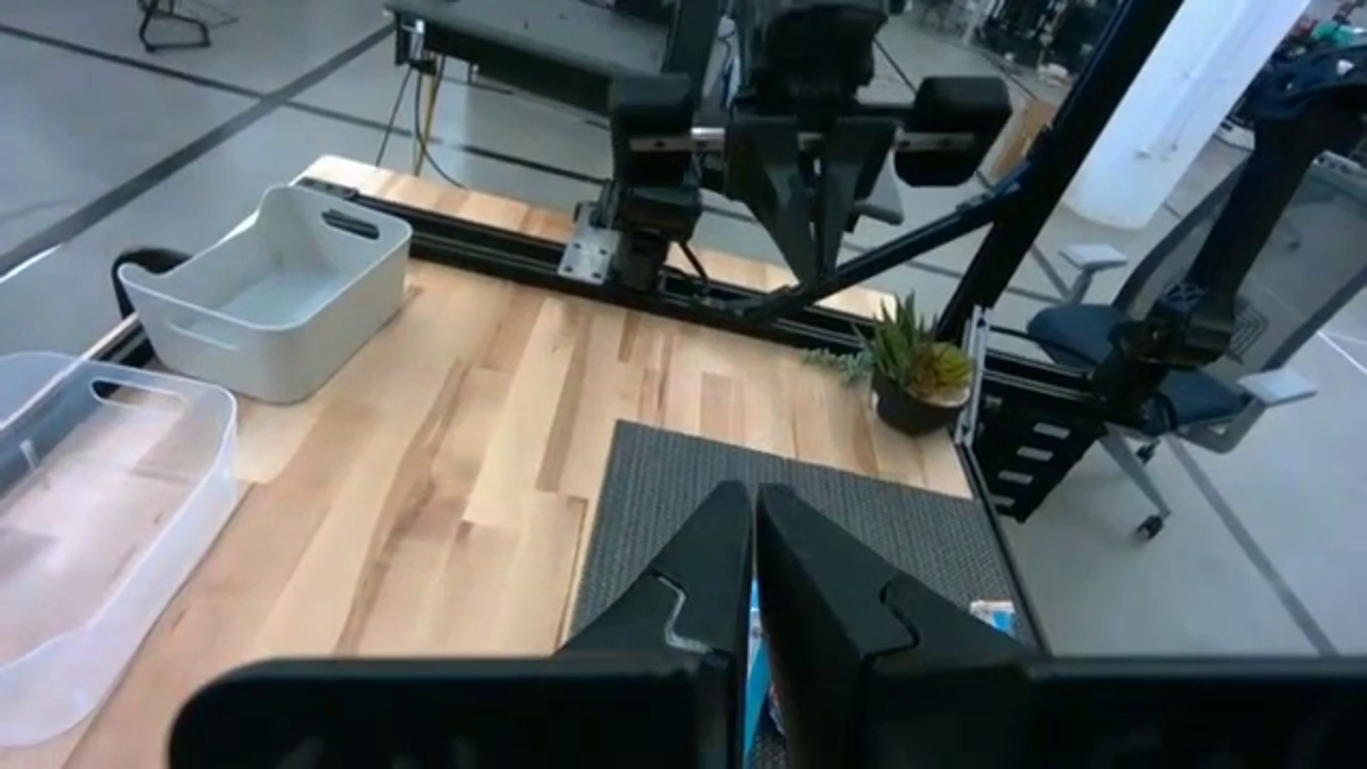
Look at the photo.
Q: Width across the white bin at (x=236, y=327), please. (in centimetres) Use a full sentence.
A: The white bin at (x=236, y=327) is approximately 22.0 cm in width.
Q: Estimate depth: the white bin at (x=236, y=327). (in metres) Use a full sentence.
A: The distance from the camera to the white bin at (x=236, y=327) is 0.487 m.
